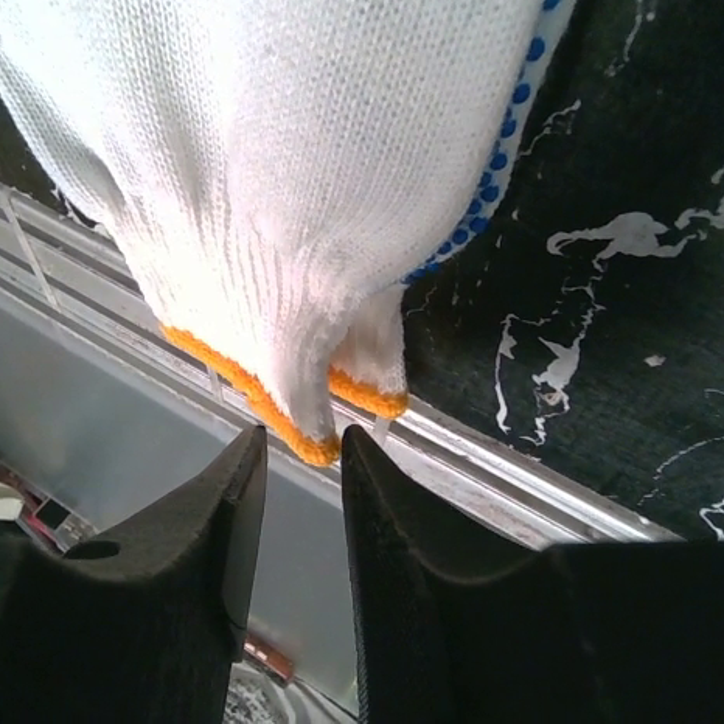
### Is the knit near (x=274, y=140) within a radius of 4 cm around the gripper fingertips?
no

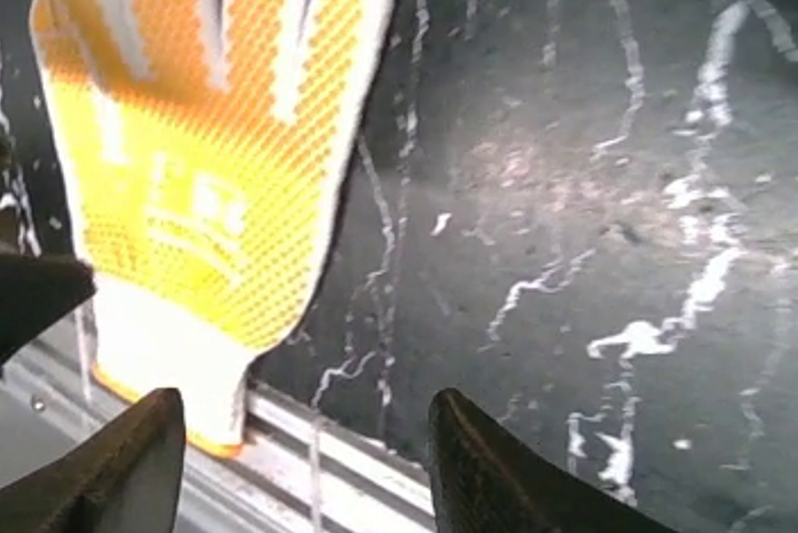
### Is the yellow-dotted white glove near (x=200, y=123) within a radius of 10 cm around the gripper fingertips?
no

